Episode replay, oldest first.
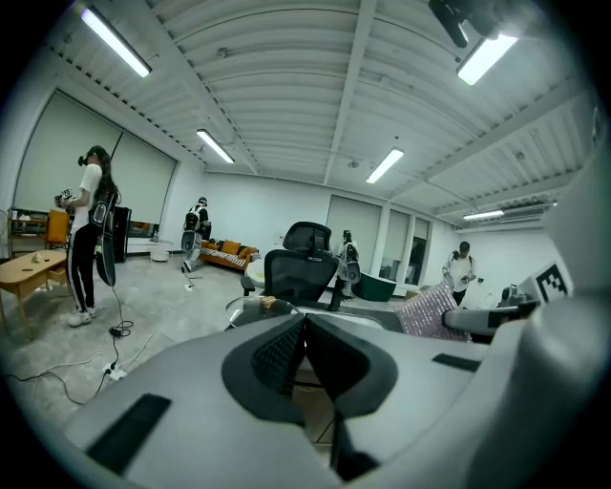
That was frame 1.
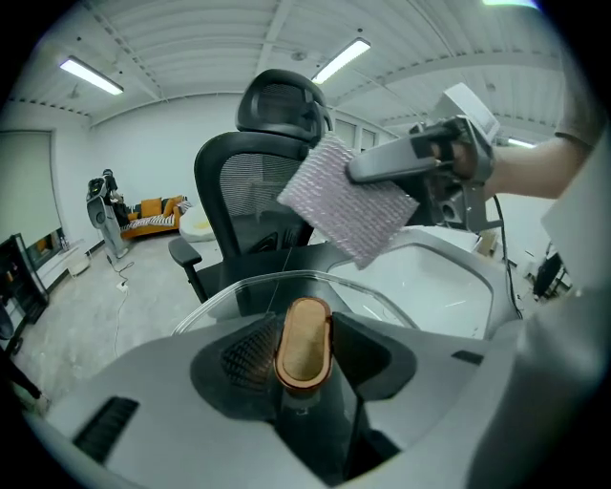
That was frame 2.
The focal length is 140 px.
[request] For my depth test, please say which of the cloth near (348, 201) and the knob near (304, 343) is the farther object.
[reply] cloth
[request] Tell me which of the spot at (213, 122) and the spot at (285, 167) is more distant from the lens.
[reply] spot at (213, 122)
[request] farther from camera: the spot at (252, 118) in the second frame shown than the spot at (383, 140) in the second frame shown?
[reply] No
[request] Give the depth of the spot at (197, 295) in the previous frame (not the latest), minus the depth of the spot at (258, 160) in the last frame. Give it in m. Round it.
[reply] 1.6
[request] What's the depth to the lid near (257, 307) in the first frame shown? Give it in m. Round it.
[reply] 0.6
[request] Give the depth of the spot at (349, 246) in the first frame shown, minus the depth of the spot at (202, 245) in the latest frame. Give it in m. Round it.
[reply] 1.0
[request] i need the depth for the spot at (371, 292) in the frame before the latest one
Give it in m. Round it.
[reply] 3.3
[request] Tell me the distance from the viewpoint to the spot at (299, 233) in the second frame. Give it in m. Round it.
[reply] 0.6
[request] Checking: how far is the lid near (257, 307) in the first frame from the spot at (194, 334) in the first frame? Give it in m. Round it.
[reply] 1.2
